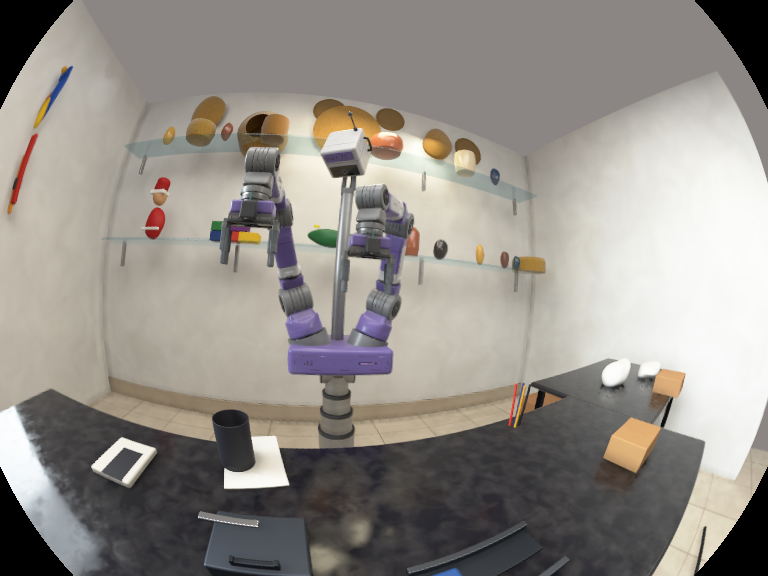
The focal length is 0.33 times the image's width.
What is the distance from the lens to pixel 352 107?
202.1 centimetres

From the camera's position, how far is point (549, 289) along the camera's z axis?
2.396 m

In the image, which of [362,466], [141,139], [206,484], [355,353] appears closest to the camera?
[206,484]

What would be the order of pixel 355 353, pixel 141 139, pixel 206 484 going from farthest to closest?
pixel 141 139 > pixel 355 353 > pixel 206 484

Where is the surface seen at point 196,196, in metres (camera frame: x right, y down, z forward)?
(-1.603, -0.782, 1.673)

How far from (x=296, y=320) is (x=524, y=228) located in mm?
2772

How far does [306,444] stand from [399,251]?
1.609 meters

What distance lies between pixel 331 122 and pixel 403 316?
189.8 cm

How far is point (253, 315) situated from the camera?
1.848 meters

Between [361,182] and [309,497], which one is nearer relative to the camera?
[309,497]

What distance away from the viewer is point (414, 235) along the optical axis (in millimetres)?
1844

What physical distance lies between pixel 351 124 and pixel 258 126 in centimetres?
85.9

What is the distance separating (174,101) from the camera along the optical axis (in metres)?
1.492

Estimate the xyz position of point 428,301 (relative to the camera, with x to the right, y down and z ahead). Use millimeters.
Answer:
(401, 122, 2275)

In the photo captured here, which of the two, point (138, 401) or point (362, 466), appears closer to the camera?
point (362, 466)

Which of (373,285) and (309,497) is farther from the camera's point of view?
(373,285)

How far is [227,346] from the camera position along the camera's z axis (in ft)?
5.836

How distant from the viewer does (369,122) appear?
207.1cm

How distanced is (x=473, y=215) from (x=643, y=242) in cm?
171.0

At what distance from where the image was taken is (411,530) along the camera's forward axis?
32.2 centimetres

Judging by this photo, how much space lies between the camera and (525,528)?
0.918 ft

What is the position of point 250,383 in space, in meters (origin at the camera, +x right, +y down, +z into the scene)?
(-1.115, 0.798, 1.830)

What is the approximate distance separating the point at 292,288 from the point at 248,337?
1281 mm
